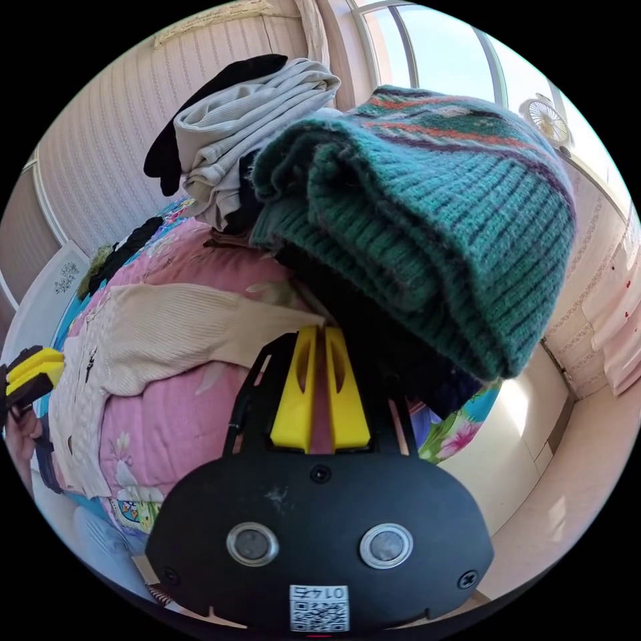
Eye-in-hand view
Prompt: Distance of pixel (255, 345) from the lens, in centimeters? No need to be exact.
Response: 21 centimeters

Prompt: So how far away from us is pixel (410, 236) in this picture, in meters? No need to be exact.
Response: 0.07 meters

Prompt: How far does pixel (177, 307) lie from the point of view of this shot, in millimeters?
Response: 260 millimeters

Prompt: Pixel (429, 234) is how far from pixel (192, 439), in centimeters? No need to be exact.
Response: 27 centimeters

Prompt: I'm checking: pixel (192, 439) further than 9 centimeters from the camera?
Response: Yes

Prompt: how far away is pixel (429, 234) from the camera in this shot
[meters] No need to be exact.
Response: 0.07 meters

